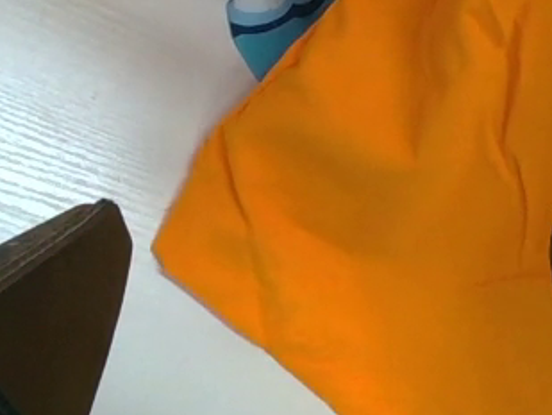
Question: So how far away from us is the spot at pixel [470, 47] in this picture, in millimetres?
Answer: 272 mm

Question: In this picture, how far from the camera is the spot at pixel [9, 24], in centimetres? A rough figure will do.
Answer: 32 cm

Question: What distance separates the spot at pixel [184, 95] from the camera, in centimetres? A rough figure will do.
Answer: 35 cm

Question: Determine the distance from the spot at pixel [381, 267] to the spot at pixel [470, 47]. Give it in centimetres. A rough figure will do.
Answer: 10 cm

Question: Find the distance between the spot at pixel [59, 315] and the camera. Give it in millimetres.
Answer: 124 mm

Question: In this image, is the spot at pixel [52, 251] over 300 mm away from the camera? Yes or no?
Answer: no

